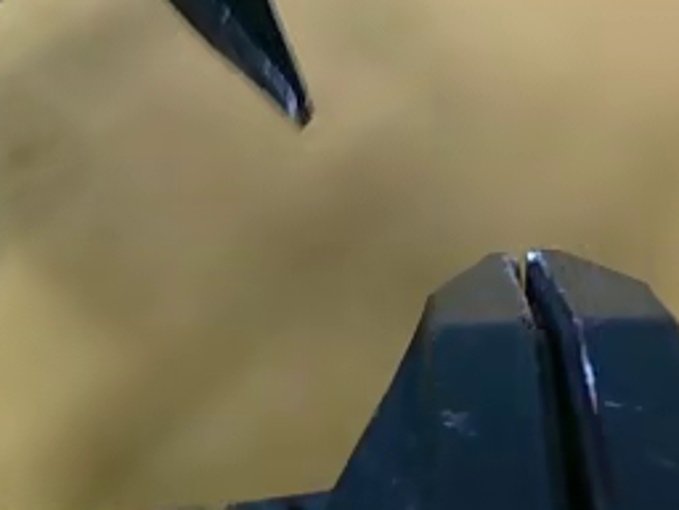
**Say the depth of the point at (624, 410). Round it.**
Approx. 7 cm.

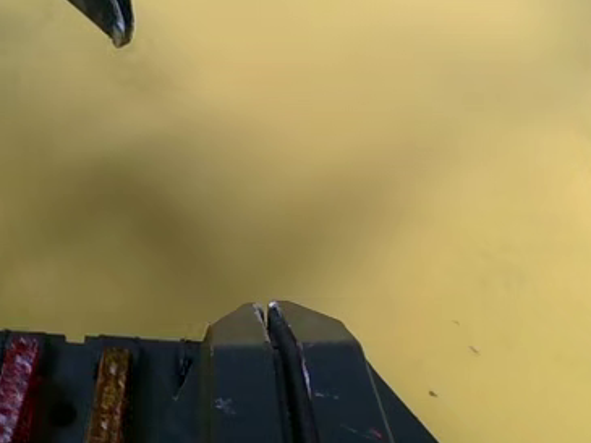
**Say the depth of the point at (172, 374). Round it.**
Approx. 12 cm.

